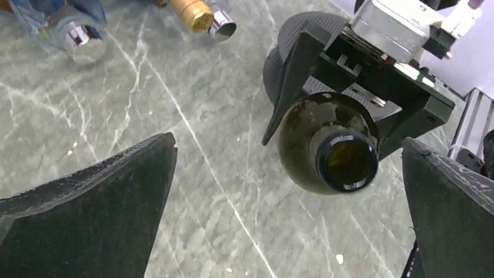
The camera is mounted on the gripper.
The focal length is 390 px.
If this photo were mirrored left-to-right, would the wine bottle at x=327, y=137 then appear to the right of the blue bottle at x=59, y=14?

No

If the wine bottle at x=327, y=137 tows the blue bottle at x=59, y=14 behind it, which way is the pair heading in the image, left or right?

Right

Working up from the photo's lower edge, would the wine bottle at x=327, y=137 be met later than the blue bottle at x=59, y=14?

No

For a loop over y counting down from height-1 in top-left-origin pixel coordinates, which is reached first, the wine bottle at x=327, y=137 or the blue bottle at x=59, y=14?

The wine bottle

